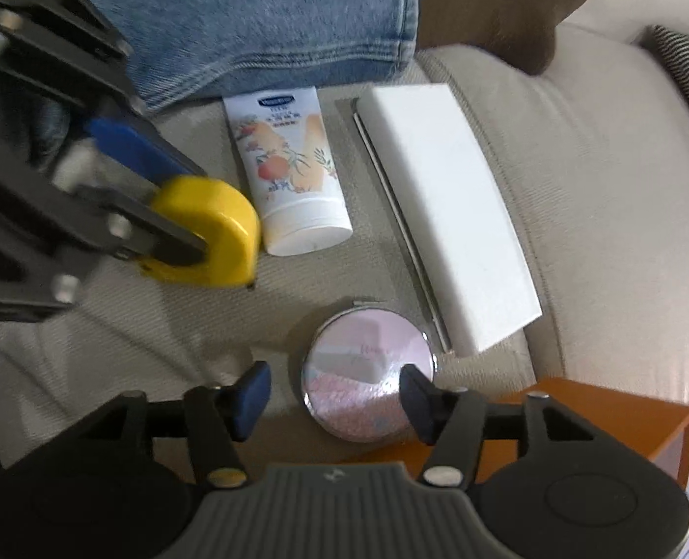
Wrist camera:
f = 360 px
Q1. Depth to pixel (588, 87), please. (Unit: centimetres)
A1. Maybe 26.6 centimetres.

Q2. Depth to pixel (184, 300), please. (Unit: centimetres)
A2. Maybe 17.3 centimetres.

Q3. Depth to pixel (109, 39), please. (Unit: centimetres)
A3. Maybe 9.3 centimetres.

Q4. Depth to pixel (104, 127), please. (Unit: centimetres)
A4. Maybe 10.1 centimetres.

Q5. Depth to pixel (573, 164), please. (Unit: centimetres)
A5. Maybe 23.9 centimetres.

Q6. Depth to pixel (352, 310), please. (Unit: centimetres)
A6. Maybe 17.8 centimetres.

